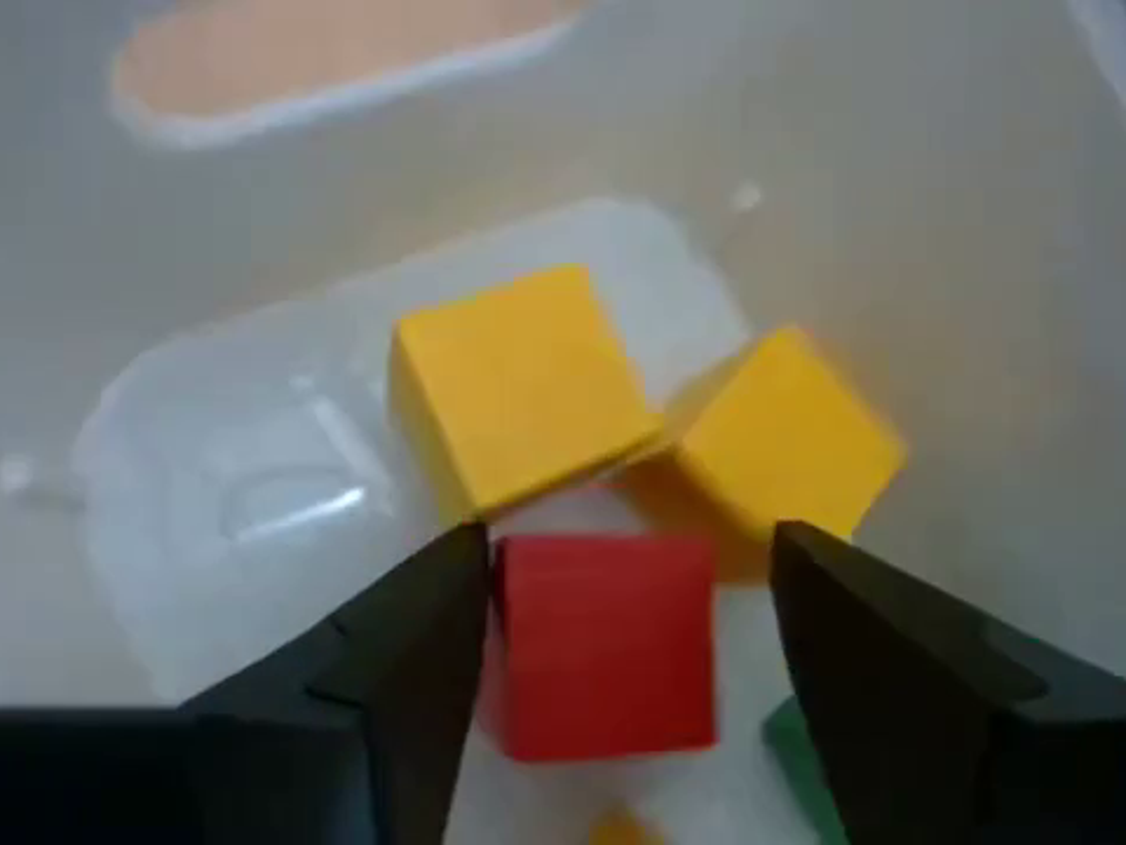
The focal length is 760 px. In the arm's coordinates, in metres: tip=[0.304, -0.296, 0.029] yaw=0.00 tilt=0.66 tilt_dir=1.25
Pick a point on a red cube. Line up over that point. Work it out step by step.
Red cube: at (601, 637)
Where the gripper would land: (631, 554)
Error right in the picture ≈ -0.006 m
Error up in the picture ≈ -0.012 m
Picture right, in the arm's axes = (cos(yaw), sin(yaw)) = (cos(0.00), sin(0.00)) = (1.000, 0.000)
Picture up, in the arm's axes = (-sin(yaw), cos(yaw)) = (0.000, 1.000)
Move = error right * picture right + error up * picture up = -0.006 * (1.000, 0.000) + (-0.012) * (0.000, 1.000) = (-0.006, -0.012) m
Goal = tip + move = (0.304, -0.296) + (-0.006, -0.012) = (0.298, -0.308) m
Length of the move = sqrt((-0.006)^2 + (-0.012)^2) = 0.013 m
Lined up before the move (within 0.02 m)? 0.013 < 0.02, so yes
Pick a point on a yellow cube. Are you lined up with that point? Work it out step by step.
Yellow cube: at (517, 397)
Where the gripper would land: (631, 554)
Error right in the picture ≈ -0.018 m
Error up in the picture ≈ 0.020 m
Picture right, in the arm's axes = (cos(yaw), sin(yaw)) = (cos(0.00), sin(0.00)) = (1.000, 0.000)
Picture up, in the arm's axes = (-sin(yaw), cos(yaw)) = (0.000, 1.000)
Move = error right * picture right + error up * picture up = -0.018 * (1.000, 0.000) + 0.020 * (0.000, 1.000) = (-0.018, 0.020) m
Goal = tip + move = (0.304, -0.296) + (-0.018, 0.020) = (0.286, -0.276) m
Length of the move = sqrt((-0.018)^2 + 0.020^2) = 0.027 m
Lined up (within 0.02 m)? 0.027 >= 0.02, so no
